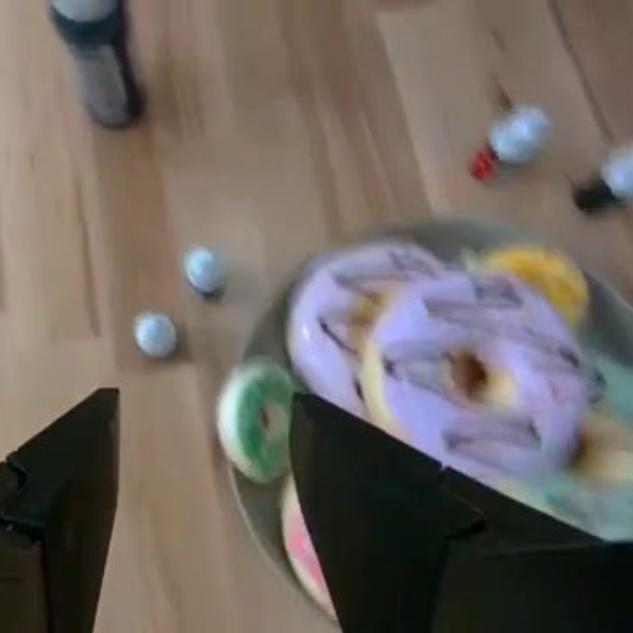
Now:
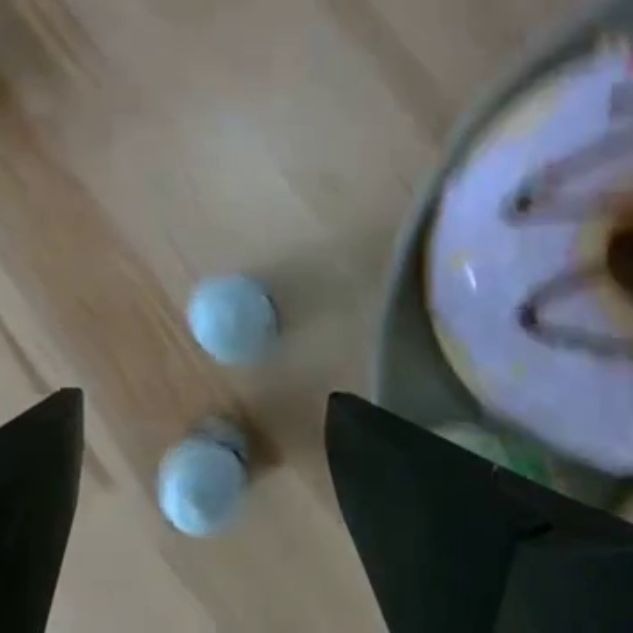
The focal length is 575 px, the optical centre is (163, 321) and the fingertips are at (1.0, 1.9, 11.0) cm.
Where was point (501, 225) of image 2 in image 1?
[331, 286]
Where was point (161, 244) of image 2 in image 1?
[186, 230]
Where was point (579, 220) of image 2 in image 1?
[359, 297]
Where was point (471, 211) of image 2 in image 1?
[324, 277]
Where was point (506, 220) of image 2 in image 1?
[336, 285]
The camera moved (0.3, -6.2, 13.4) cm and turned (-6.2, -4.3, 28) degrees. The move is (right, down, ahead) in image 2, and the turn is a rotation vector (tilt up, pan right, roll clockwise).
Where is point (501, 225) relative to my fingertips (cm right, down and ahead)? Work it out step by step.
Same point in image 1: (331, 286)
Lens distortion: small
Corrected for the turn = (331, 286) rotated by (6.2, 4.3, -28) degrees = (328, 135)
Disparity in x = 328 - 501 = -173 px
Pixels from centre = 328 - 163 = 165 px
Depth = (focal length * move right - pixels from centre * move ahead) / disparity = (575 * 0.3 - 165 * 13.4) / (-173) = (172.5 - 2211) / (-173) = -2038.5 / (-173) = 11.8 cm
Right of the camera = (x - centre x) * depth / focal length = (501 - 163) * 11.8 / 575 = 6.9 cm
Down from the camera = (y - centre y) * depth / focal length = (225 - 321) * 11.8 / 575 = -2.0 cm
From the fingertips = (right, down, depth) - fingertips = (6.9, -2.0, 11.8) - (1.0, 1.9, 11.0) = (5.9, -3.9, 0.8) cm
If I closed now, would that point be between the fingertips? no
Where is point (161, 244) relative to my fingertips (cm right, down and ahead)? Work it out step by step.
Same point in image 1: (186, 230)
Lens distortion: small
Corrected for the turn = (186, 230) rotated by (6.2, 4.3, -28) degrees = (167, 156)
Disparity in y = 156 - 244 = -88 px
Pixels from centre = 156 - 321 = -165 px
Depth = (focal length * move down - pixels from centre * move ahead) / disparity = (575 * (-6.2) - (-165) * 13.4) / (-88) = (-3565 - (-2211)) / (-88) = -1354 / (-88) = 15.4 cm
Right of the camera = (x - centre x) * depth / focal length = (161 - 163) * 15.4 / 575 = -0.1 cm
Down from the camera = (y - centre y) * depth / focal length = (244 - 321) * 15.4 / 575 = -2.1 cm
From the fingertips = (right, down, depth) - fingertips = (-0.1, -2.1, 15.4) - (1.0, 1.9, 11.0) = (-1.1, -4.0, 4.4) cm
If I closed now, would that point be between the fingertips? no
